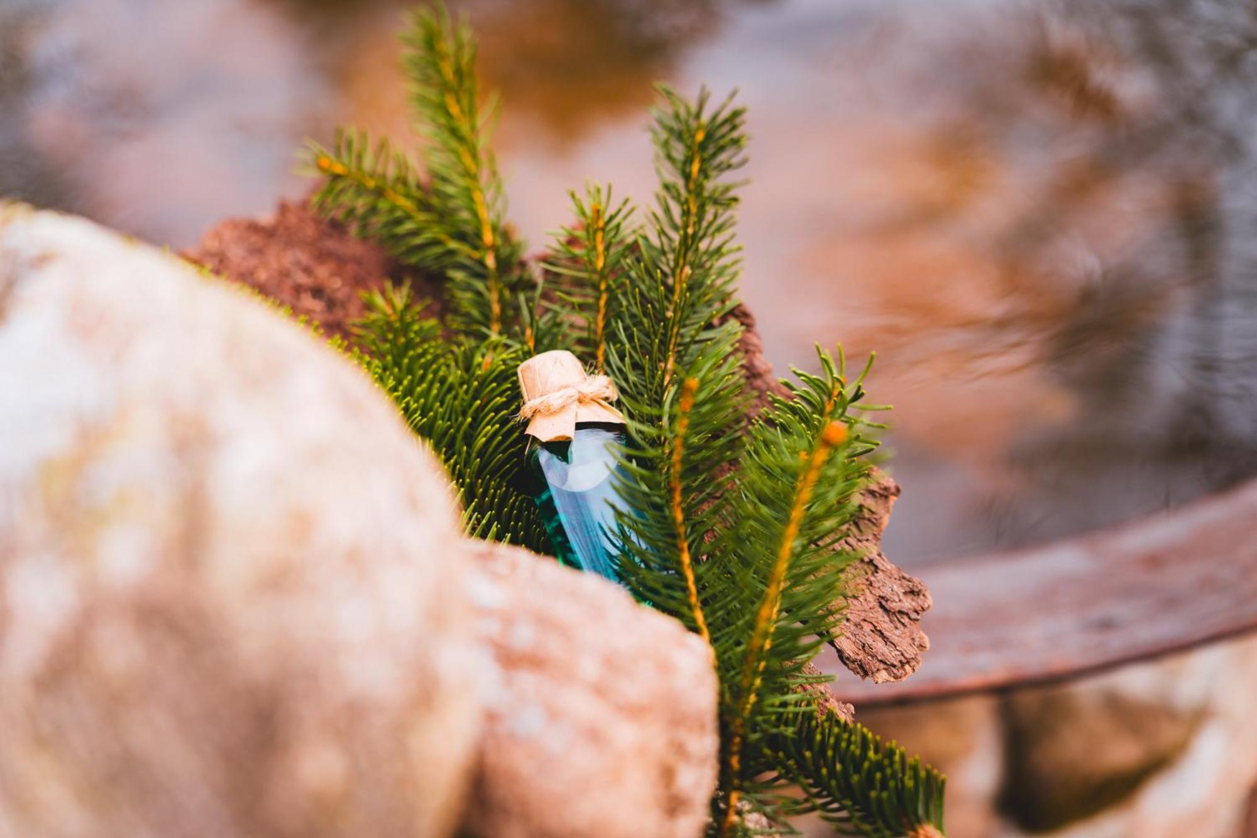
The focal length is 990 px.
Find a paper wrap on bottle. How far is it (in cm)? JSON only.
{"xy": [563, 396], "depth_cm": 28.1}
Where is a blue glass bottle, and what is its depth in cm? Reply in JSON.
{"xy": [572, 456], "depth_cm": 27.9}
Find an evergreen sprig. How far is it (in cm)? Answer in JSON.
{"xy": [456, 410], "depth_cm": 29.2}
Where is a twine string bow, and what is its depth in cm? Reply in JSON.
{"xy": [570, 396], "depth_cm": 28.1}
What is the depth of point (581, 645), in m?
0.20
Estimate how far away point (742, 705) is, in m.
0.24
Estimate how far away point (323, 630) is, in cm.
16.2
